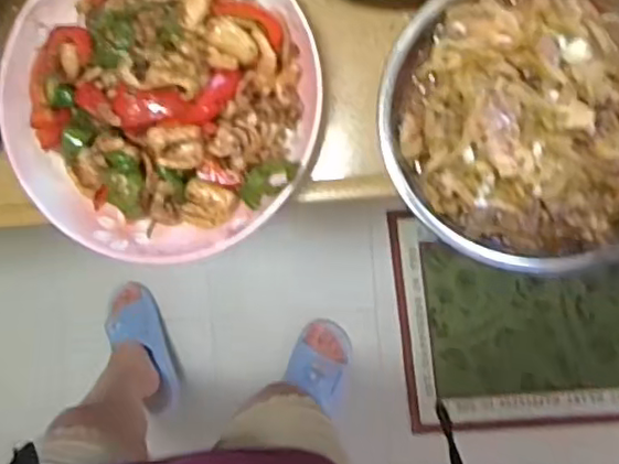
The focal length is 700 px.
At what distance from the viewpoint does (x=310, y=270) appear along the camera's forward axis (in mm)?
1231

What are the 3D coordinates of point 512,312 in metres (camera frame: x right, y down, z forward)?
(0.344, 0.137, 1.219)

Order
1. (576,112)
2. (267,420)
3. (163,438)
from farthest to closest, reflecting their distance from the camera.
(163,438)
(267,420)
(576,112)

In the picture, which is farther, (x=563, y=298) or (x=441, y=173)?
(x=563, y=298)

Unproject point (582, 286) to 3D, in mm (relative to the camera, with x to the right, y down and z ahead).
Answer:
(451, 89, 1195)

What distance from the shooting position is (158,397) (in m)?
1.205

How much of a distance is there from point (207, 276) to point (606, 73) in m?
0.904

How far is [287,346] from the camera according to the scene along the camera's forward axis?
1.230 m

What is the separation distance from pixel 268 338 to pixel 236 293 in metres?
0.097

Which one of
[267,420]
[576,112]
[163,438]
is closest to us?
[576,112]

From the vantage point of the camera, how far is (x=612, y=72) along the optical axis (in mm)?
433

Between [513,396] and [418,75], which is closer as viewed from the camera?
[418,75]

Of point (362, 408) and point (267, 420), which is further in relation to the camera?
point (362, 408)

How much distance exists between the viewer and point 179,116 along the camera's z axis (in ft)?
1.439

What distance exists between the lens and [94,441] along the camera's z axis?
721 millimetres

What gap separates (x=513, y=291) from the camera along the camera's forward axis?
120.7cm

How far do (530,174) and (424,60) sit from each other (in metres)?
0.099

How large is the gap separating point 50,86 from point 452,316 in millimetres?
908

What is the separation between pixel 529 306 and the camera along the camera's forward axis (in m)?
1.210

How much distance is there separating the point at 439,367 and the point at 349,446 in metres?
0.207

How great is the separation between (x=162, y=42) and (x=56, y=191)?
0.124m

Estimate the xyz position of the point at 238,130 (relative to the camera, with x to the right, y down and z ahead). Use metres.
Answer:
(-0.046, -0.065, 0.444)

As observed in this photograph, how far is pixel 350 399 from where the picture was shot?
121.1 centimetres
